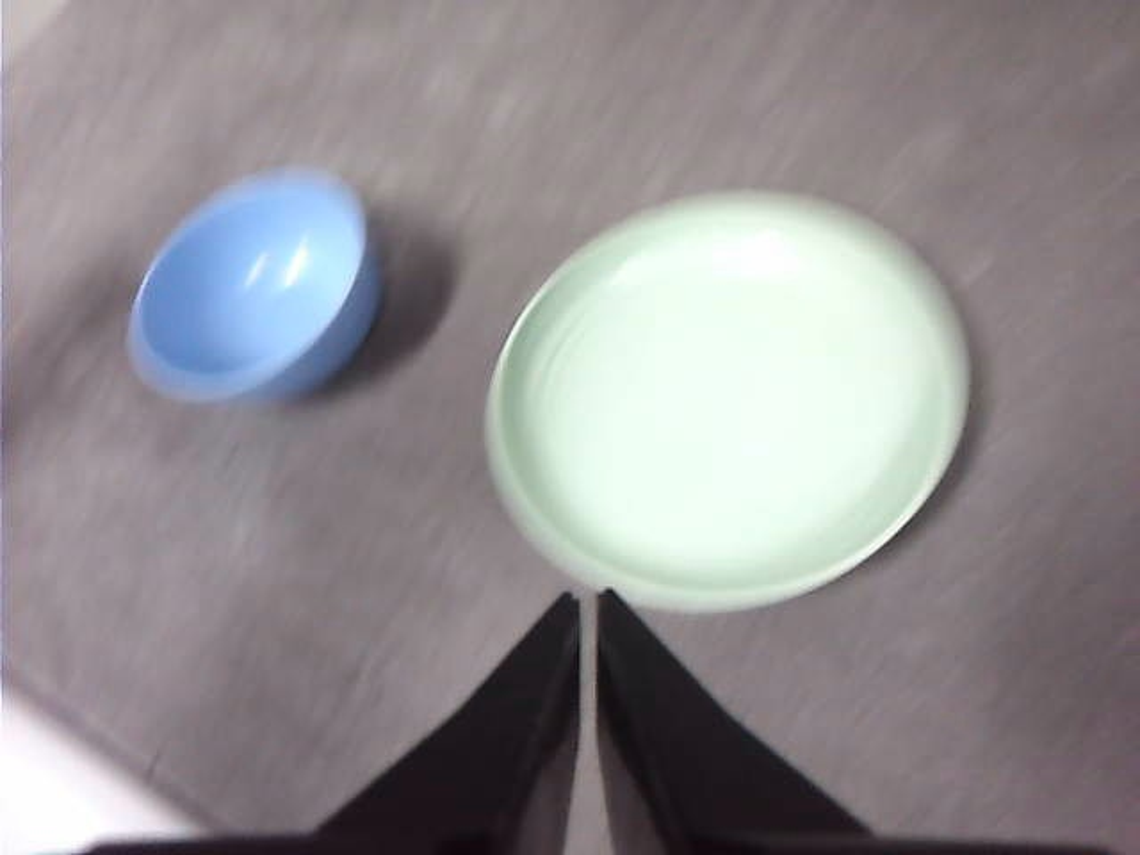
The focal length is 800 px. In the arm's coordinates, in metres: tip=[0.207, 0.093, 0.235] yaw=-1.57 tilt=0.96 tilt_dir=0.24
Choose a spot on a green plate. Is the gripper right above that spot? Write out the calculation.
Green plate: pixel (731, 398)
Spot straight below the gripper: (765, 796)
Offset right in the image ≈ 0.004 m
Offset up in the image ≈ 0.166 m
Image right, in the arm's axes = (cos(yaw), sin(yaw)) = (cos(-1.57), sin(-1.57)) = (0.001, -1.000)
Image up, in the arm's axes = (-sin(yaw), cos(yaw)) = (1.000, 0.001)
Move = offset right × image right + offset up × image up = 0.004 × (0.001, -1.000) + 0.166 × (1.000, 0.001) = (0.166, -0.004) m
Goal = tip + move = (0.207, 0.093) + (0.166, -0.004) = (0.373, 0.089) m
Distance to move = √(0.166² + (-0.004)²) = 0.166 m
Lined up (within 0.02 m)? 0.166 ≥ 0.02, so no
